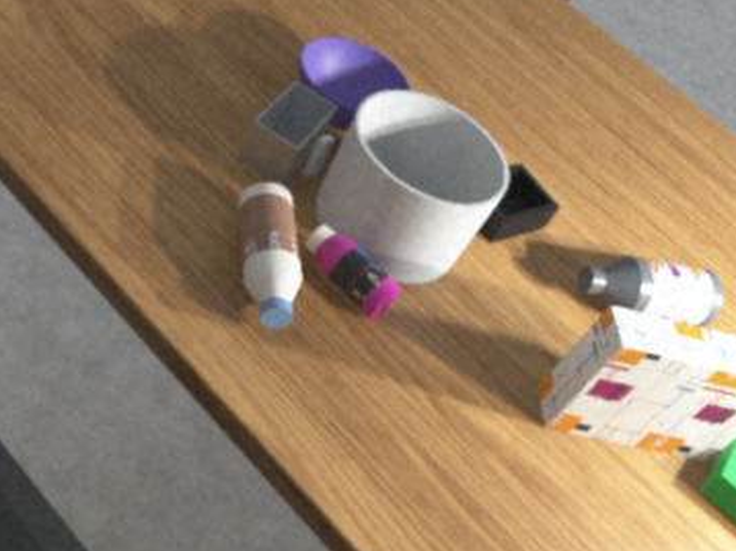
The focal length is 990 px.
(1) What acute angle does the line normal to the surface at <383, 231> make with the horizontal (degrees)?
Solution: About 1°.
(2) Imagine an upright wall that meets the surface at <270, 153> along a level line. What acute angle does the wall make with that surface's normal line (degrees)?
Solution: About 90°.
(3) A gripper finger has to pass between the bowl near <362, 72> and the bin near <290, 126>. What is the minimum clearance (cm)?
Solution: About 0.8 centimetres.
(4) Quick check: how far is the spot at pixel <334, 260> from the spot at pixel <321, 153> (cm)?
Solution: About 14.8 centimetres.
